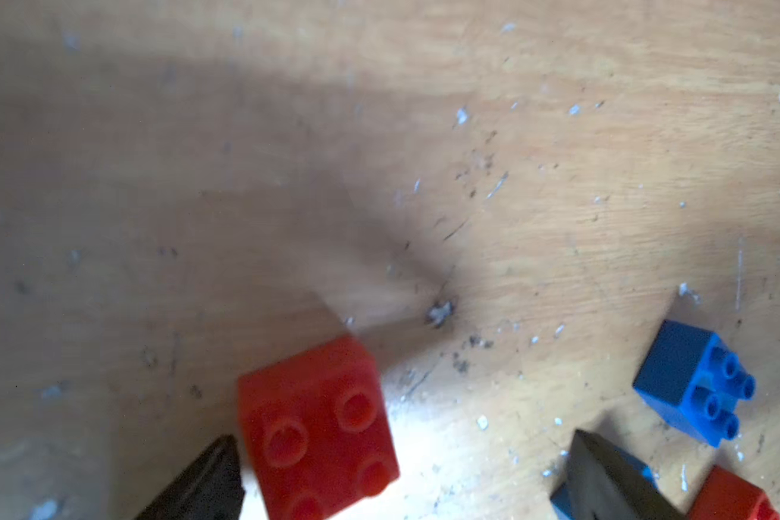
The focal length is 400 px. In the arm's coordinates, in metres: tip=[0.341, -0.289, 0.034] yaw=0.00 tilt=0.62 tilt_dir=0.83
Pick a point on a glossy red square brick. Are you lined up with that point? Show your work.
Glossy red square brick: pixel (318, 438)
Where the gripper would land if lowered vertically: (398, 453)
Offset right in the image ~ -0.020 m
Offset up in the image ~ 0.008 m
Image right, in the arm's axes = (cos(yaw), sin(yaw)) = (cos(0.00), sin(0.00)) = (1.000, 0.000)
Image up, in the arm's axes = (-sin(yaw), cos(yaw)) = (0.000, 1.000)
Move = offset right * image right + offset up * image up = -0.020 * (1.000, 0.000) + 0.008 * (0.000, 1.000) = (-0.020, 0.008) m
New position = tip + move = (0.341, -0.289) + (-0.020, 0.008) = (0.321, -0.281) m
Distance to move = sqrt((-0.020)**2 + 0.008**2) = 0.022 m
Lined up (within 0.02 m)? 0.022 >= 0.02, so no
